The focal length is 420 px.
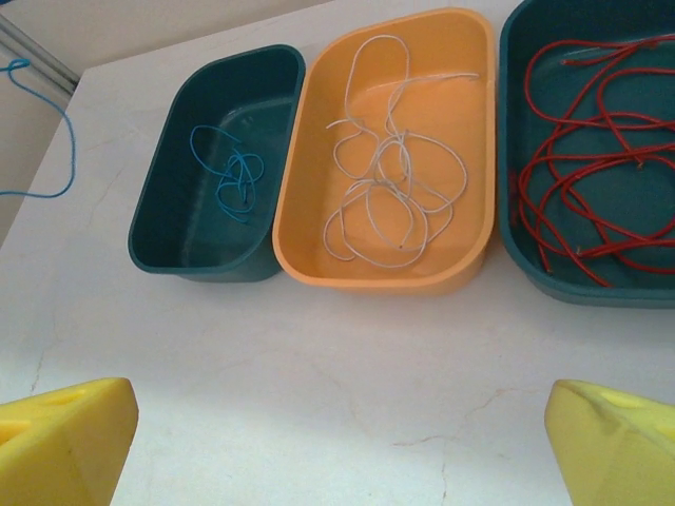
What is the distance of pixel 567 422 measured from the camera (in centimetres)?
8.7

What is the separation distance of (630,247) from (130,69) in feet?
2.317

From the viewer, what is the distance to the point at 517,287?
29.9 centimetres

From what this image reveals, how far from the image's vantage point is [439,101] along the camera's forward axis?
38.3 cm

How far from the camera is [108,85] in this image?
0.661 meters

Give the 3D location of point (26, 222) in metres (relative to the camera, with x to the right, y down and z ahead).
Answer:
(-0.453, -0.044, 0.603)

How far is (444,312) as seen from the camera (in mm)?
314

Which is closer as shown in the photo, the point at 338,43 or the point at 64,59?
the point at 338,43

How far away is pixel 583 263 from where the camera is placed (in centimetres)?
28.2

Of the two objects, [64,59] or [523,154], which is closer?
[523,154]

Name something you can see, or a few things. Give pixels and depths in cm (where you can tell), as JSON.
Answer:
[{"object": "counter", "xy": [316, 358], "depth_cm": 34.2}, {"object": "orange bin", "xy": [369, 276]}]

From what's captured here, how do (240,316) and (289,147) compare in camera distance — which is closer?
(289,147)

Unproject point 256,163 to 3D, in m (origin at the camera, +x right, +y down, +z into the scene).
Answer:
(-0.086, -0.097, 0.452)

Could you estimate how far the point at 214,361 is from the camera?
15.00 inches

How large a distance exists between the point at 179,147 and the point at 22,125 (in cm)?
44.7

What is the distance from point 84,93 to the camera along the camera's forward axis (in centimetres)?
68.2

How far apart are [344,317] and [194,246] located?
0.638 feet

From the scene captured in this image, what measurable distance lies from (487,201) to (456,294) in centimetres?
8.3
